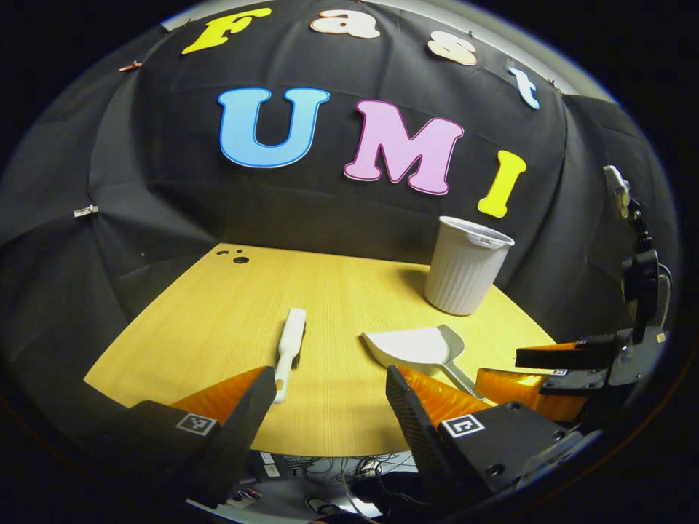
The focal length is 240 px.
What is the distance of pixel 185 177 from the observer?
49.8cm

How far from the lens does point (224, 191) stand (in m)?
0.543

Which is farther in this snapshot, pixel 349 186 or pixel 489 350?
pixel 349 186

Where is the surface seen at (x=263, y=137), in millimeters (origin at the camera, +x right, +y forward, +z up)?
(-202, 470, 353)

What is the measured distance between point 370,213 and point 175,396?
0.620 metres

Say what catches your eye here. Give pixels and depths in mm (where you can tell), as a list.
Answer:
- white dustpan (419,348)
- ribbed white garbage bin (467,266): 437 mm
- small white broom (290,353)
- wooden desktop (212,320): 326 mm

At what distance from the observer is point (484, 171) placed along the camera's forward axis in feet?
1.883

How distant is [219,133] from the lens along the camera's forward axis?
1.469 ft

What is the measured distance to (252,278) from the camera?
480 millimetres

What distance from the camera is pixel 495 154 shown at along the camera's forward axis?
0.543m

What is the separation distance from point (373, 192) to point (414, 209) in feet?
0.432

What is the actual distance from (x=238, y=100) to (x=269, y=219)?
0.398 m

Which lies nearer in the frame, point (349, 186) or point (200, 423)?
point (200, 423)

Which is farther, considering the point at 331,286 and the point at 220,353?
the point at 331,286

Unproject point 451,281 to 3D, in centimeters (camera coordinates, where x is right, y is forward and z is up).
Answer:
(22.1, 46.6, -4.6)

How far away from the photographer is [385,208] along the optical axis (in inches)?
24.49

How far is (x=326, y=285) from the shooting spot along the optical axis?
0.517m

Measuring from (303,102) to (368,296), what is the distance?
55.5 centimetres
